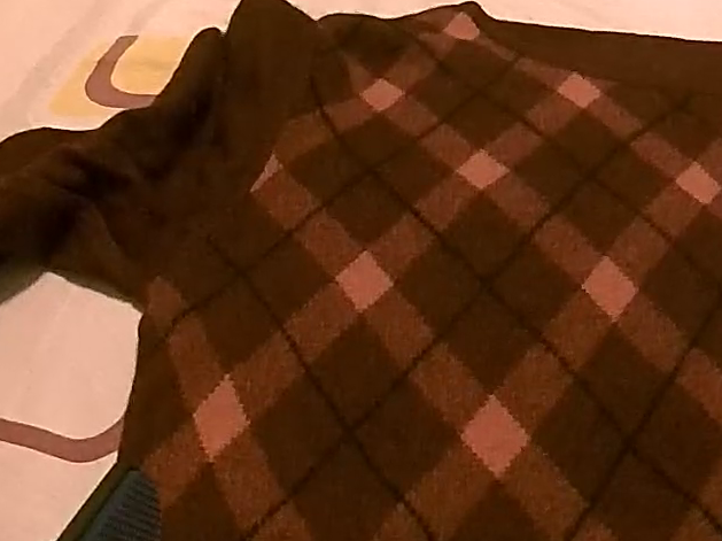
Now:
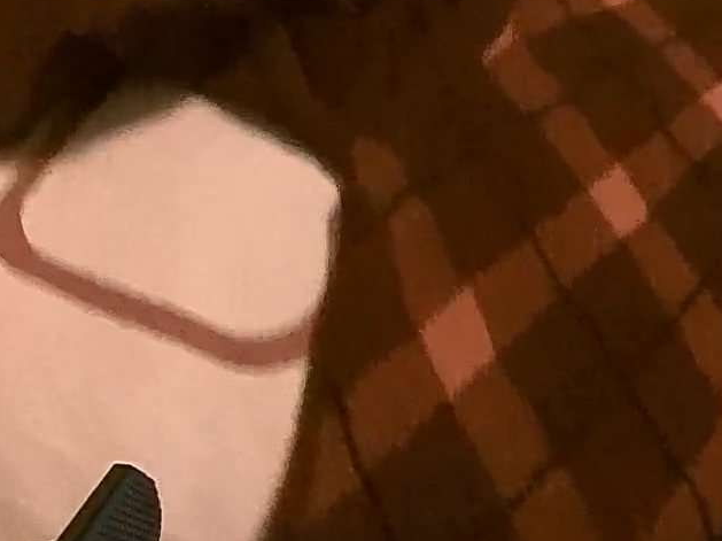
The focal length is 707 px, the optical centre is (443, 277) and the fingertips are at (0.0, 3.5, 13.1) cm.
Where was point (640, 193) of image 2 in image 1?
[384, 271]
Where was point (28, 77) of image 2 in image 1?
out of view
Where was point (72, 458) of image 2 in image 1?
out of view
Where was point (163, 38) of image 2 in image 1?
[15, 230]
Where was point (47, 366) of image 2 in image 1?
out of view
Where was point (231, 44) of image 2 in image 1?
[60, 226]
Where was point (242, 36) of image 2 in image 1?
[66, 218]
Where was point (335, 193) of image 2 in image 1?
[137, 324]
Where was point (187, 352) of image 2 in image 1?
[46, 456]
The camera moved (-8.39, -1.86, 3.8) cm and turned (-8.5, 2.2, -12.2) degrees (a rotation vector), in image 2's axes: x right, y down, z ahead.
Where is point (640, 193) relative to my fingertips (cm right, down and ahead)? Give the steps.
Same point in image 1: (384, 271)
Lens distortion: small
With the camera's turn undone = (384, 271) rotated by (8.5, -2.2, 12.2) degrees = (370, 150)
Disparity in x = 370 - 640 = -270 px
Pixels from centre = 370 - 443 = -73 px
Depth = (focal length · move right - pixels from centre · move ahead) / disparity = (707 · (-8.39) - (-73) · 3.8) / (-270) = (-5931.73 - (-277.4)) / (-270) = -5654.33 / (-270) = 20.9 cm
Right of the camera ≈ 6.0 cm
Down from the camera ≈ -2.6 cm
From the fingertips = (right, down, depth) - fingertips = (6.0, -2.6, 20.9) - (0.0, 3.5, 13.1) = (6.0, -6.1, 7.8) cm
Would closing now pinch that exact spot? no
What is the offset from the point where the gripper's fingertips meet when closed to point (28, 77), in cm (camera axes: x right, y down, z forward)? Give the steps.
Same point in image 1: out of view, so can't triangulate
Depth by eye ≈ 16.8 cm
Right of the camera ≈ -11.7 cm
Down from the camera ≈ -5.6 cm
From the fingertips = (right, down, depth) - fingertips = (-11.7, -5.6, 16.8) - (0.0, 3.5, 13.1) = (-11.7, -9.1, 3.7) cm
Would closing now pinch that exact spot? no
